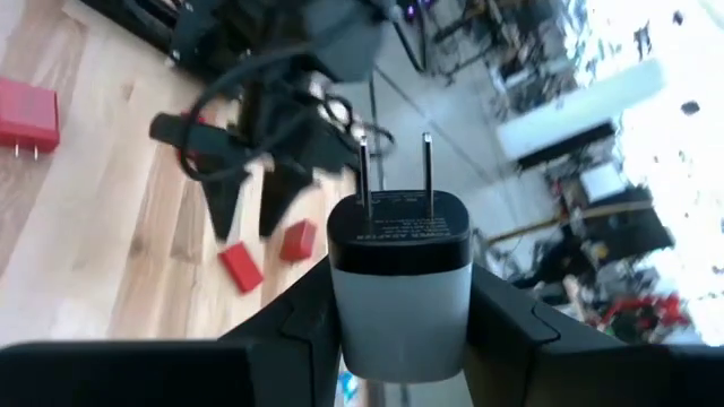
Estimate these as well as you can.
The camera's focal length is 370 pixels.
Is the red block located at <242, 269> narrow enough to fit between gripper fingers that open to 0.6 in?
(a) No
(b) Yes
a
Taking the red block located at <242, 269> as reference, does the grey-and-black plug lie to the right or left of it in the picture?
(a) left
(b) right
b
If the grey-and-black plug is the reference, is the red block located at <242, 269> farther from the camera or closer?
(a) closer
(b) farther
b
